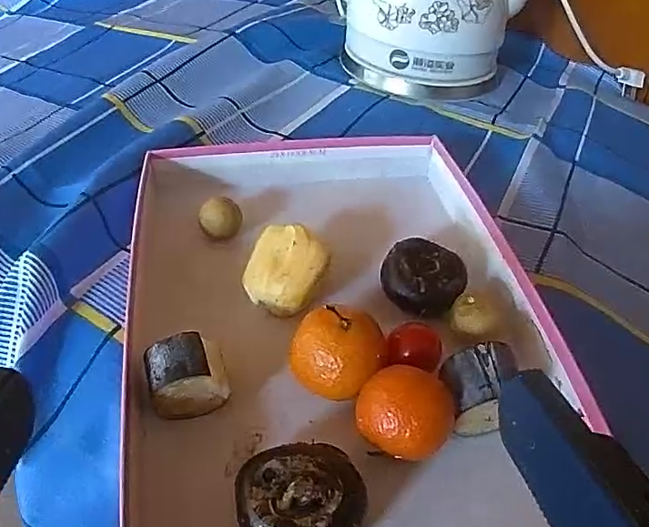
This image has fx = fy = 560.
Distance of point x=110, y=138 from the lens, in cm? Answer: 37.8 cm
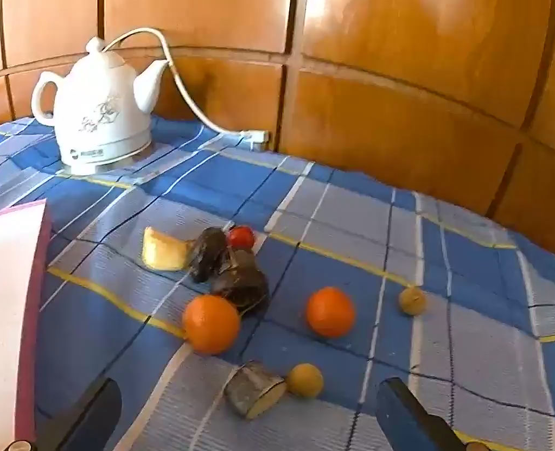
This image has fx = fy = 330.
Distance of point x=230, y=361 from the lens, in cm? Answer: 22.1 cm
